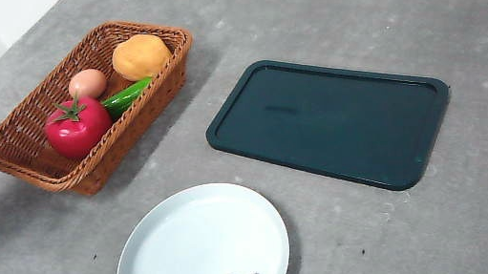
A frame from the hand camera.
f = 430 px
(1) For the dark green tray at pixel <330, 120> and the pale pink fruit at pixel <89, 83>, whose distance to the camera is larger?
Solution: The pale pink fruit
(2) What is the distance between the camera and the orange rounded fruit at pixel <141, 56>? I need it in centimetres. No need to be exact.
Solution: About 59 cm
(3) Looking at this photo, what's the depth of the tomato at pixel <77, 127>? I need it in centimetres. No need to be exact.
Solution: About 54 cm
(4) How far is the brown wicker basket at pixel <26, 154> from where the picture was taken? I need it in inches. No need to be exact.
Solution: About 24 in
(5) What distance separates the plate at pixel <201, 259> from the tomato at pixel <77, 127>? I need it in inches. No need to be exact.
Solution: About 9 in
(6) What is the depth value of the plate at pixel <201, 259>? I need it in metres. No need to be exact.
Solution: About 0.46 m
